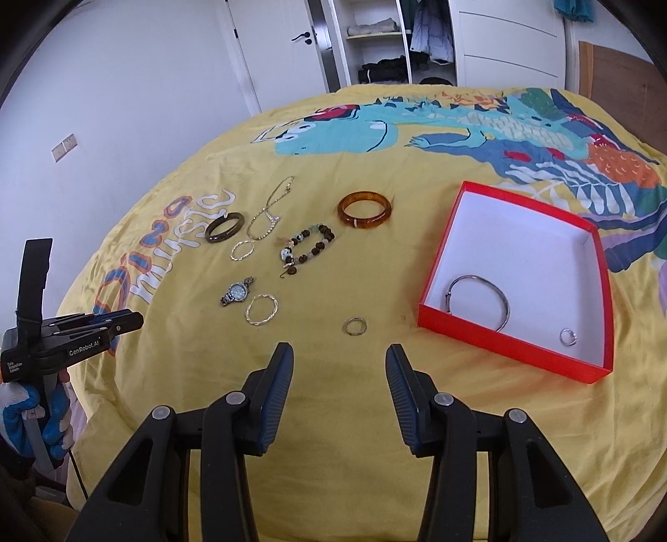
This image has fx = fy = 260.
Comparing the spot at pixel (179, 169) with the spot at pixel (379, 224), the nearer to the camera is the spot at pixel (379, 224).
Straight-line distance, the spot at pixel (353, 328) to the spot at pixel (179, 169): 38 inches.
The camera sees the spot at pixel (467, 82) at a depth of 40 inches.
